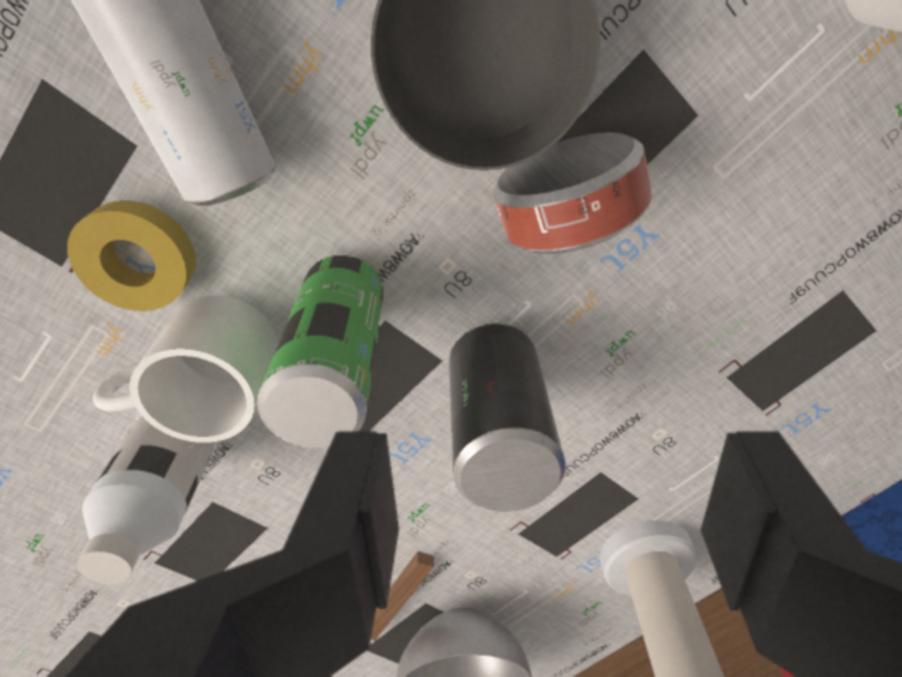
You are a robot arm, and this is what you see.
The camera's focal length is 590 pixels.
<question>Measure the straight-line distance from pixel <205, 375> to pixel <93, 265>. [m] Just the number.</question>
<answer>0.103</answer>
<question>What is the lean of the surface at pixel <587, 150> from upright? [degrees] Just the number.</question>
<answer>0</answer>
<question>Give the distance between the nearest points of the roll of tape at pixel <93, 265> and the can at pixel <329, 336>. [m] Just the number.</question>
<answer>0.070</answer>
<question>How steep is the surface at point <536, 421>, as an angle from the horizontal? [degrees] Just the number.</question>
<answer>90</answer>
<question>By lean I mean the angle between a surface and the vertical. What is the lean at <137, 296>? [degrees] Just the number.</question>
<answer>90</answer>
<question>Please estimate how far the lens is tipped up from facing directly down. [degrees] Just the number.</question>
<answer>32</answer>
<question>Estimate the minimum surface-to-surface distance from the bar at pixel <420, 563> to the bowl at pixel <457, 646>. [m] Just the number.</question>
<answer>0.027</answer>
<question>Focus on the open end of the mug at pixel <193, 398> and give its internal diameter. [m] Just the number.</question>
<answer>0.063</answer>
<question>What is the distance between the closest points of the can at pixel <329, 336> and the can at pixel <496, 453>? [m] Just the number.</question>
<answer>0.060</answer>
